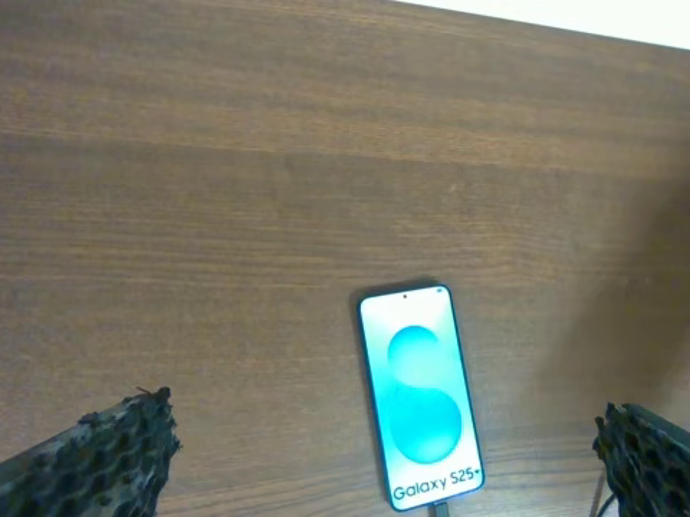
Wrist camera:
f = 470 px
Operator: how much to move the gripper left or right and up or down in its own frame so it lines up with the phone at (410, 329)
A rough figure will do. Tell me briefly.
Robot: Move 0.01 m right and 0.13 m down.
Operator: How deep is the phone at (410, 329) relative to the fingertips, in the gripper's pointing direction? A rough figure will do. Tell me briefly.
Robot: Something like 0.23 m.
